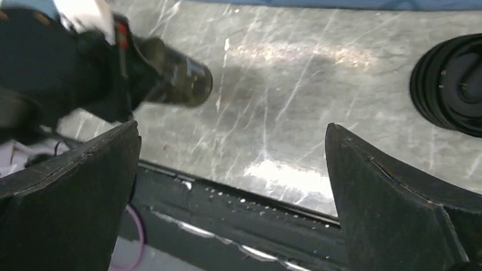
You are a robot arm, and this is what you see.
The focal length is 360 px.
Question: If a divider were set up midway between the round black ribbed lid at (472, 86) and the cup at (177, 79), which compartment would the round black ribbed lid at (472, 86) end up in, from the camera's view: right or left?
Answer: right

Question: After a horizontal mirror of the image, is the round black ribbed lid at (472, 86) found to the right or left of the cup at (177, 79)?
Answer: left

